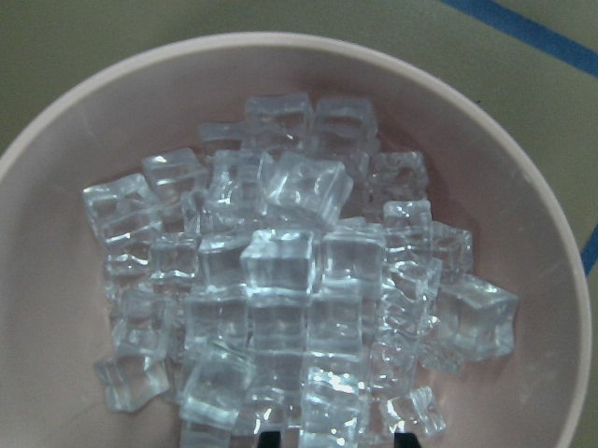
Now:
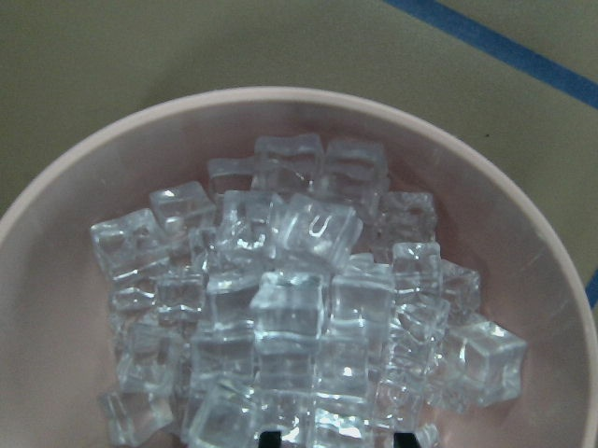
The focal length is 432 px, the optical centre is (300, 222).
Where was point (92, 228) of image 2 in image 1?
[84, 191]
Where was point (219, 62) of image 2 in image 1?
[210, 32]
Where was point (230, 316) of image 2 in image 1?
[223, 278]
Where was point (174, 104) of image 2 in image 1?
[160, 51]
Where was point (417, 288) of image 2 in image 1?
[408, 246]
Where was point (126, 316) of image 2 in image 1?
[121, 284]
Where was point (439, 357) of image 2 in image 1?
[434, 319]
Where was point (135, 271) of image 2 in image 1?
[128, 234]
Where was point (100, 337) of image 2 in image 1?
[95, 306]
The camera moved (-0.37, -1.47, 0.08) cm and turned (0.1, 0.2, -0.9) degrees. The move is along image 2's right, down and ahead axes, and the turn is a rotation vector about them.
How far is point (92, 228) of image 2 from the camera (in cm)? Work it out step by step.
In image 1: (84, 191)
Lens distortion: small
With the camera's turn undone = (84, 191) rotated by (-0.1, -0.2, 0.9) degrees = (83, 188)
Shift in y = 188 - 228 = -40 px
Pixels from centre = 188 - 222 = -34 px
Depth = (focal length * move down - pixels from centre * move ahead) / shift = (432 * (-1.47) - (-34) * 0.08) / (-40) = (-635.04 - (-2.72)) / (-40) = -632.32 / (-40) = 15.8 cm
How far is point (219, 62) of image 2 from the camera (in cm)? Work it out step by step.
In image 1: (210, 32)
Lens distortion: small
With the camera's turn undone = (210, 32) rotated by (-0.1, -0.2, 0.9) degrees = (211, 31)
Shift in y = 31 - 62 = -31 px
Pixels from centre = 31 - 222 = -191 px
Depth = (focal length * move down - pixels from centre * move ahead) / shift = (432 * (-1.47) - (-191) * 0.08) / (-31) = (-635.04 - (-15.28)) / (-31) = -619.76 / (-31) = 20.0 cm
